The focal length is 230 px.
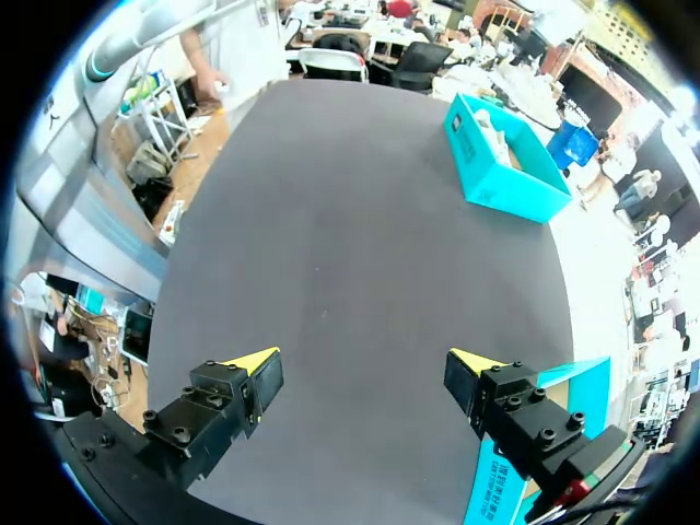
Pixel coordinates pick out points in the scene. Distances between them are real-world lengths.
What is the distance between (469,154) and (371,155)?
0.246 meters

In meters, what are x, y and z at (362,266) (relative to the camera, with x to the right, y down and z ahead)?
(-0.005, -0.005, 0.402)

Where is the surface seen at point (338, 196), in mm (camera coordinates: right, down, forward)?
(-55, -149, 454)

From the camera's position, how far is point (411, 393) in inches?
13.02

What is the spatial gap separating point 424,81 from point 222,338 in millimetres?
1973

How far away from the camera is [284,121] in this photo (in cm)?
53.9

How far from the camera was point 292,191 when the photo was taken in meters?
0.444

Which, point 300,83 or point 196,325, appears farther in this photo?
point 300,83

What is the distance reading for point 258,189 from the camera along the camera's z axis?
17.17 inches

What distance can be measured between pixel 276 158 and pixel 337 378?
1.612 feet

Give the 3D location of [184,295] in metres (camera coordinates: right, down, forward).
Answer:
(-0.338, 0.050, 0.331)

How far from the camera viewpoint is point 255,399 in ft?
0.252

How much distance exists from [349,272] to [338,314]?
0.245ft

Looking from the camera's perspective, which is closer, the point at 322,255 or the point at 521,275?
the point at 322,255

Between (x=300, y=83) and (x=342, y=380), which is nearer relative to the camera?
(x=342, y=380)

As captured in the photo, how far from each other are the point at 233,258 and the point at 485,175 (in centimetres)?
53.3

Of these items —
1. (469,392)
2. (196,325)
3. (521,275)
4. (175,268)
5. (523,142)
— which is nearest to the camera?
(469,392)

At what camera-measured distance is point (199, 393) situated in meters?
0.057

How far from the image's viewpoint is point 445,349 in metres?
0.365

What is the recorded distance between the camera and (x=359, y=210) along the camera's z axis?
17.55 inches

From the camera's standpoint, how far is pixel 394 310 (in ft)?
1.249

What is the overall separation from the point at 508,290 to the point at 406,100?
732 mm

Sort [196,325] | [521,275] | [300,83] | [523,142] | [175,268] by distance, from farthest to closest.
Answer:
[300,83]
[523,142]
[521,275]
[175,268]
[196,325]
